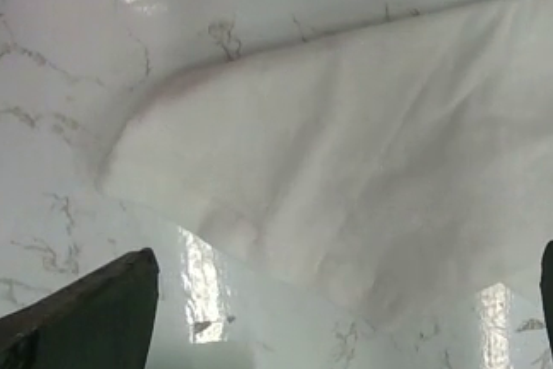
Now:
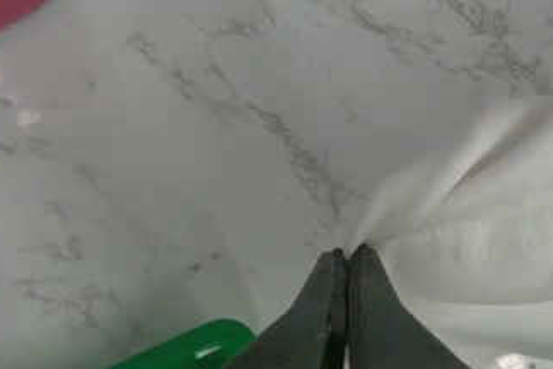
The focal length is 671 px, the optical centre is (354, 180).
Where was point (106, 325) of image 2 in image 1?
hidden
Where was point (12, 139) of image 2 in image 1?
[36, 107]
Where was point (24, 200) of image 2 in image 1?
[31, 186]
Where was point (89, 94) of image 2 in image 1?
[143, 80]
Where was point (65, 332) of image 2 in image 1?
hidden
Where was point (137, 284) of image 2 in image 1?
hidden
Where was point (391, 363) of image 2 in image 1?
on the gripper
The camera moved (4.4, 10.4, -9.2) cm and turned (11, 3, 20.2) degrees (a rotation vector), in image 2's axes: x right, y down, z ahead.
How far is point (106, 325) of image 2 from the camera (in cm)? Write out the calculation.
In image 1: hidden, so can't triangulate
Depth: about 38.6 cm
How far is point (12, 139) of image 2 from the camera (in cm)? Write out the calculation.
In image 1: (36, 107)
Lens distortion: small
Without the rotation = (36, 107) rotated by (-11, -3, -20.2) degrees = (5, 359)
Disparity in y = 359 - 139 = 220 px
Pixels from centre = 359 - 180 = 179 px
Depth = (focal length * move down - pixels from centre * move ahead) / disparity = (671 * 10.4 - 179 * (-9.2)) / 220 = (6978.4 - (-1646.8)) / 220 = 8625.2 / 220 = 39.2 cm
